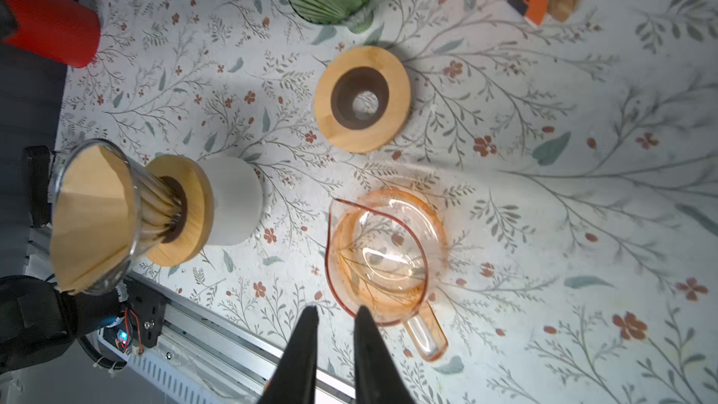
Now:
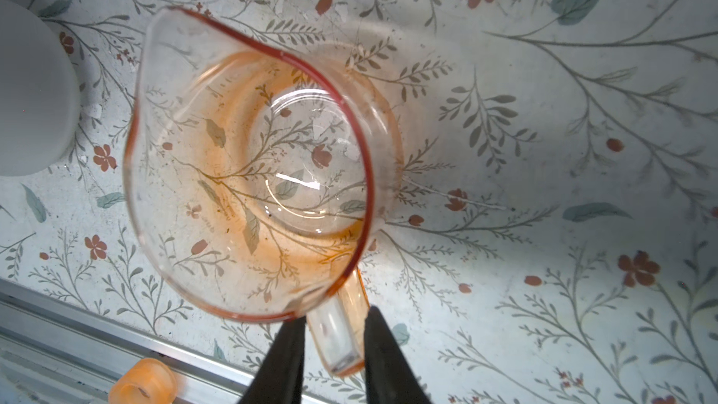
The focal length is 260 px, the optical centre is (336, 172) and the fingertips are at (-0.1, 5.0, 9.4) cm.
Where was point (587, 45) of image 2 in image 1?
[560, 176]
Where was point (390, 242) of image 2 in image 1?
[444, 296]
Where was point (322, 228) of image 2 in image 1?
[398, 285]
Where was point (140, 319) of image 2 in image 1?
[281, 339]
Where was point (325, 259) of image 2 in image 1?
[402, 306]
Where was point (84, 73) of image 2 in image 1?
[264, 189]
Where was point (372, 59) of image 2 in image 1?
[425, 183]
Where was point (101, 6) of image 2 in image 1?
[276, 155]
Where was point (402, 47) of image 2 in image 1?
[443, 177]
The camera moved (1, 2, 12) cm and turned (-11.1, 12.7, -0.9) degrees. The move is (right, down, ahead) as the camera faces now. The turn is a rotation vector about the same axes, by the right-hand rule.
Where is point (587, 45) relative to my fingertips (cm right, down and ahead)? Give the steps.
Match in image 1: (560, 176)
Lens distortion: small
Without the rotation = (560, 176) rotated by (11.1, -12.7, 0.9) degrees = (477, 131)
Parallax in x = 477 - 587 = -110 px
Pixels from centre = 477 - 336 = 141 px
Depth = (focal length · move right - pixels from centre · move ahead) / parallax = (260 · 1 - 141 · 12) / (-110) = (260 - 1692) / (-110) = -1432 / (-110) = 13.0 cm
Right of the camera ≈ 12.6 cm
Down from the camera ≈ -6.0 cm
Offset = (right, down, depth) - fingertips = (12.6, -6.0, 13.0) - (-0.1, 5.0, 9.4) = (12.7, -11.0, 3.6) cm
Is that point where the fingertips would close? no
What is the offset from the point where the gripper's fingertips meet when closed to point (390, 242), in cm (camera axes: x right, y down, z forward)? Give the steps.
Match in image 1: (444, 296)
Lens distortion: small, but non-square pixels can throw off triangulation
Estimated depth ≈ 15.7 cm
Right of the camera ≈ 3.3 cm
Down from the camera ≈ 4.0 cm
Offset = (right, down, depth) - fingertips = (3.3, 4.0, 15.7) - (-0.1, 5.0, 9.4) = (3.4, -1.0, 6.3) cm
Is that point where the fingertips would close? no
